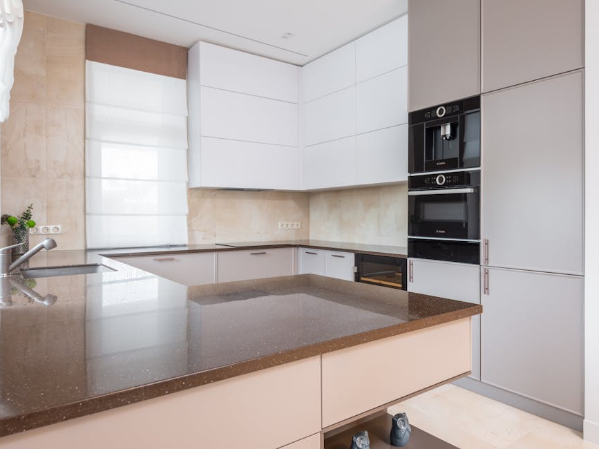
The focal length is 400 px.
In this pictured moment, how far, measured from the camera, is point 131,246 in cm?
359

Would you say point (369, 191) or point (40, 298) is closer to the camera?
point (40, 298)

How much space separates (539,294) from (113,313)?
2202mm

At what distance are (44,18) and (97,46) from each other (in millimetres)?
421

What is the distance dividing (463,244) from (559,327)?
27.3 inches

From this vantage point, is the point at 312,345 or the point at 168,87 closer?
the point at 312,345

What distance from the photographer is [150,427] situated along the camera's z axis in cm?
65

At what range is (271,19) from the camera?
3.30 metres

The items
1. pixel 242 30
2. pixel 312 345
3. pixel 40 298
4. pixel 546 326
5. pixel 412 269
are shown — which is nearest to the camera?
pixel 312 345

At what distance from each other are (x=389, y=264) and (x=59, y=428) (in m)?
2.75

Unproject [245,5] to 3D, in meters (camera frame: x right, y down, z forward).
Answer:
(-0.42, -1.70, 3.08)

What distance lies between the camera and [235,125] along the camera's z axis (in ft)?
12.7

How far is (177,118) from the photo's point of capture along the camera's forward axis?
382 centimetres

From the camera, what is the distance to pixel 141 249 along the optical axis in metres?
3.51

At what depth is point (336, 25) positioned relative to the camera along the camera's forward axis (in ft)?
11.2

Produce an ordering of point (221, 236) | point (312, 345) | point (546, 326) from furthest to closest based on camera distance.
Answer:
point (221, 236)
point (546, 326)
point (312, 345)

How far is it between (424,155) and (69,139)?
9.42 ft

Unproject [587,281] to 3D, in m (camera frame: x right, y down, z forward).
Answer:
(1.48, 0.29, 2.03)

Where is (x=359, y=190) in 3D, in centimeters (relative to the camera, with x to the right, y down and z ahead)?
(63, -36, 418)

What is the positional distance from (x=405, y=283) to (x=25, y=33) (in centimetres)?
357

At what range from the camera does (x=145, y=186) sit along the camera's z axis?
12.0ft

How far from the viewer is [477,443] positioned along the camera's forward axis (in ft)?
6.61

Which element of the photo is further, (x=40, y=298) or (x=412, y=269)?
(x=412, y=269)
